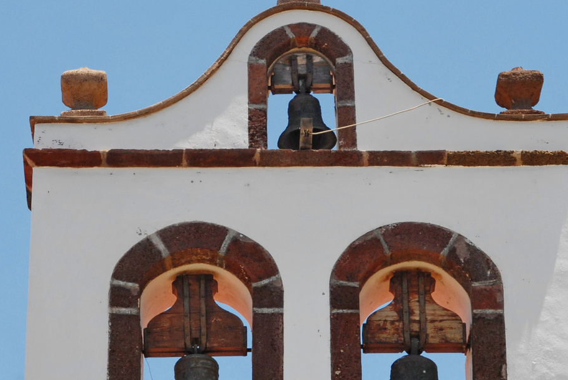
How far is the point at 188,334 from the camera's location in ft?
45.7

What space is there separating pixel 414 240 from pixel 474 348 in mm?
846

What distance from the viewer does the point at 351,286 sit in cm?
1382

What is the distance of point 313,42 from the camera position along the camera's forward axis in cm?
1493

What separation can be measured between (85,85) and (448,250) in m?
2.74

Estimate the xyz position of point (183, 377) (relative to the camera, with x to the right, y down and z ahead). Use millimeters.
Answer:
(-645, 1199, 13610)

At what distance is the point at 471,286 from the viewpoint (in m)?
13.8

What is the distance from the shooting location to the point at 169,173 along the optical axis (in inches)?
559

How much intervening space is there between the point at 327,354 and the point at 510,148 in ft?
6.51

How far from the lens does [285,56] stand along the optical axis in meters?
15.0

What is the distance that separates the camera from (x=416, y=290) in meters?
14.1

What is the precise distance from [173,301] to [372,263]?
4.76 feet

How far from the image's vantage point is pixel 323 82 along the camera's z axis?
49.2 feet

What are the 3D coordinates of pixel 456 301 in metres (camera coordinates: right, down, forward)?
(1.15, 0.75, 14.17)

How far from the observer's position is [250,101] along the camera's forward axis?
14.6 metres

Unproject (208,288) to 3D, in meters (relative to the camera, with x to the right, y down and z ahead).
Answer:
(-0.50, 0.65, 14.13)

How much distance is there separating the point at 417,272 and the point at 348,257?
0.53 metres

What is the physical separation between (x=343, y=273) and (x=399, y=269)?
0.47 m
